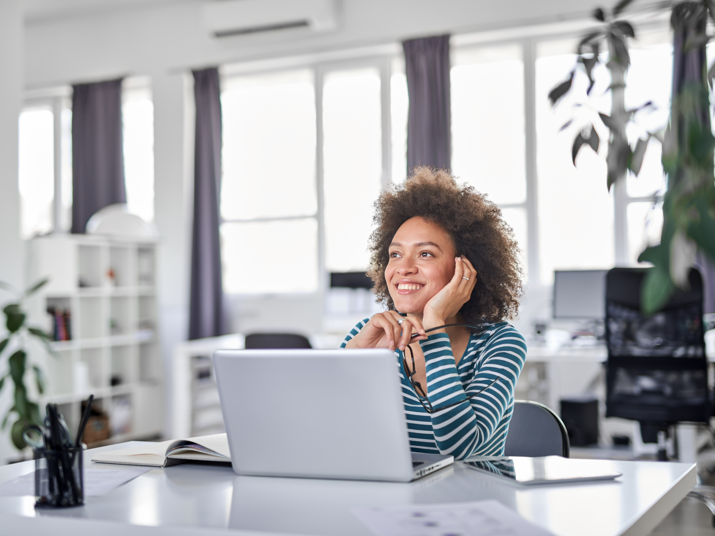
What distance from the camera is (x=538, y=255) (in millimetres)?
5318

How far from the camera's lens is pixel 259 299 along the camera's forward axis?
19.4 feet

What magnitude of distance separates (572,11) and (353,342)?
4.31 metres

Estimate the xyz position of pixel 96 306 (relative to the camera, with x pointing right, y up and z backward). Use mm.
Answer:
(-1911, -281, -5314)

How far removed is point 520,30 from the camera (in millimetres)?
5242

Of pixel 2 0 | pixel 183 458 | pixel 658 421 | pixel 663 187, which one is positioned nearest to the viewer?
pixel 663 187

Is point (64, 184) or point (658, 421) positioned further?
point (64, 184)

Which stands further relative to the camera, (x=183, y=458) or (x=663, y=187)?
(x=183, y=458)

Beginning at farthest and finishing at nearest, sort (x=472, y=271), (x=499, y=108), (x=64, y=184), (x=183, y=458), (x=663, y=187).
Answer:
(x=64, y=184), (x=499, y=108), (x=472, y=271), (x=183, y=458), (x=663, y=187)

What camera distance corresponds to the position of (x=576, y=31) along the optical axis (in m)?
5.21

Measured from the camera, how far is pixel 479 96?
18.0 feet

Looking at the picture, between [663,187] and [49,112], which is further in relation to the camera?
[49,112]

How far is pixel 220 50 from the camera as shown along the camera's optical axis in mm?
5897

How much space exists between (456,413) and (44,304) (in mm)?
4166

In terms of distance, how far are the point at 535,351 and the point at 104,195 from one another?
3.78m

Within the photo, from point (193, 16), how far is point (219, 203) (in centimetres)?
156

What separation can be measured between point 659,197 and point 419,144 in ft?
16.1

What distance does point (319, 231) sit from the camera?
19.0 ft

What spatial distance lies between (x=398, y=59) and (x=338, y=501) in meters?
5.04

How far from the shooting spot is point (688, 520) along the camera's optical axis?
3.20 metres

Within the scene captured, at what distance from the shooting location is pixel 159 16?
6.04 m

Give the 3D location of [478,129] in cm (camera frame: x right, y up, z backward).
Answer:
(90, 103, -546)

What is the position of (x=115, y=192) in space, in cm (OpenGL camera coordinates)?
(-201, 63, -602)
